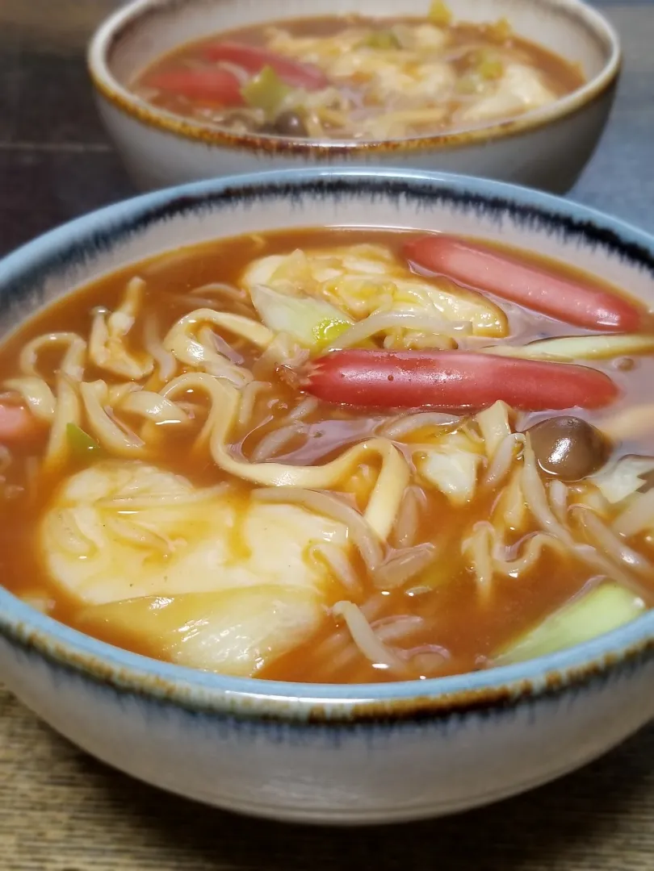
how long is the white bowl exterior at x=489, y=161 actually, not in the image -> approximately 15 cm
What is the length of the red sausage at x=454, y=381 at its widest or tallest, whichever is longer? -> approximately 8 cm
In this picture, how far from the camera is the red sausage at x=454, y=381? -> approximately 37 cm
